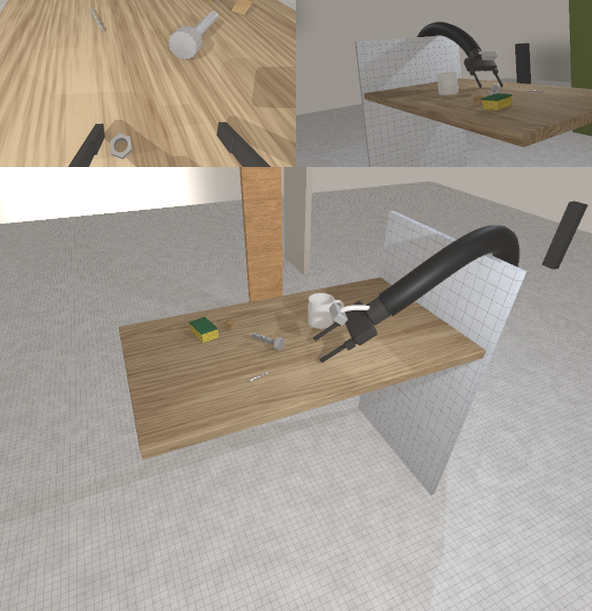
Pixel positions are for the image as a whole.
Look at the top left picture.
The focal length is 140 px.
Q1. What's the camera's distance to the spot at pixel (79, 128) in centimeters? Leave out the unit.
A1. 12.3

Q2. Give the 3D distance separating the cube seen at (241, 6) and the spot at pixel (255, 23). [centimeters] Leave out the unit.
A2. 4.1

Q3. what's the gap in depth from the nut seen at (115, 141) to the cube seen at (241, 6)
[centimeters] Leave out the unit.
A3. 15.6

